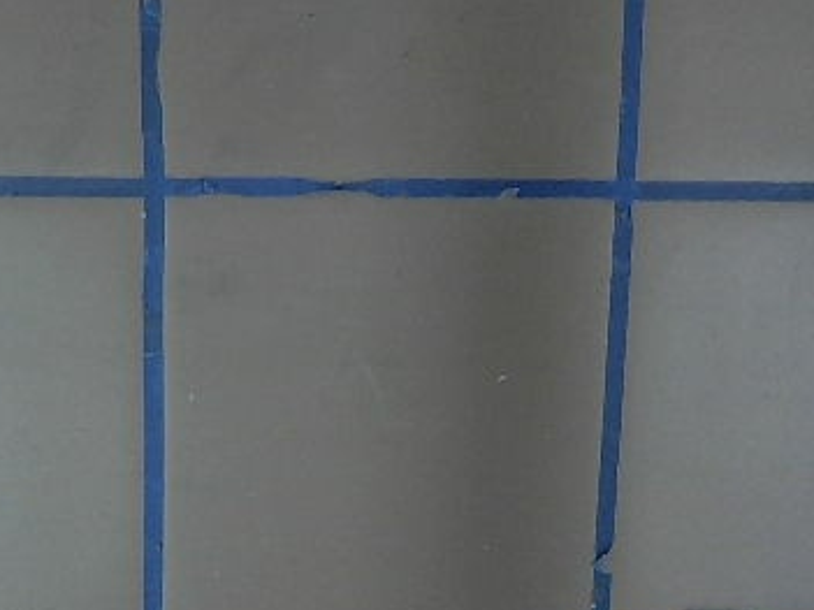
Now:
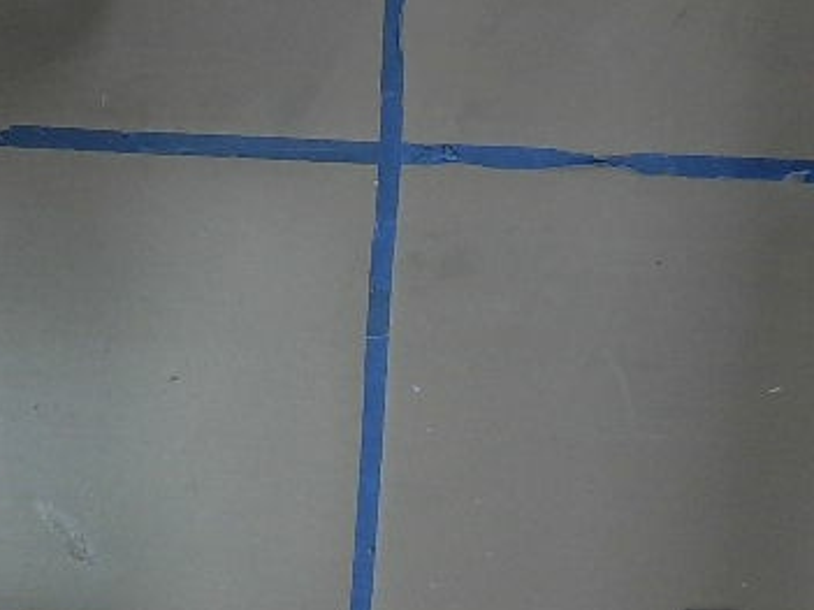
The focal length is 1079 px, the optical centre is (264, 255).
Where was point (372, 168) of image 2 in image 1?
[138, 201]
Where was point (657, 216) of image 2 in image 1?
[393, 233]
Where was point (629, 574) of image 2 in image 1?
[387, 548]
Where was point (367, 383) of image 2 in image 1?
[146, 396]
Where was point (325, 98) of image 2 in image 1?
[92, 138]
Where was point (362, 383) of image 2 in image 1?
[142, 397]
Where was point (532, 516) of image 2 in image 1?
[300, 504]
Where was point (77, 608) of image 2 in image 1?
out of view
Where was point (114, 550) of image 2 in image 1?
out of view
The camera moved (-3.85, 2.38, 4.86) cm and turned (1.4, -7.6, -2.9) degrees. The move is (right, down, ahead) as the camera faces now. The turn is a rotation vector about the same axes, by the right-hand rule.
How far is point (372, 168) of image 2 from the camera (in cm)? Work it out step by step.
In image 1: (138, 201)
Lens distortion: small
With the camera's turn undone = (138, 201) rotated by (-1.4, 7.6, 2.9) degrees = (284, 225)
Disparity in x = 284 - 372 = -88 px
Pixels from centre = 284 - 264 = 20 px
Depth = (focal length * move right - pixels from centre * move ahead) / disparity = (1079 * (-3.85) - 20 * 4.86) / (-88) = (-4154.15 - 97.2) / (-88) = -4251.35 / (-88) = 48.3 cm
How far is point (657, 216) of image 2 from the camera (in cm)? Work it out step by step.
In image 1: (393, 233)
Lens distortion: small
With the camera's turn undone = (393, 233) rotated by (-1.4, 7.6, 2.9) degrees = (542, 270)
Disparity in x = 542 - 657 = -115 px
Pixels from centre = 542 - 264 = 278 px
Depth = (focal length * move right - pixels from centre * move ahead) / disparity = (1079 * (-3.85) - 278 * 4.86) / (-115) = (-4154.15 - 1351.08) / (-115) = -5505.23 / (-115) = 47.9 cm
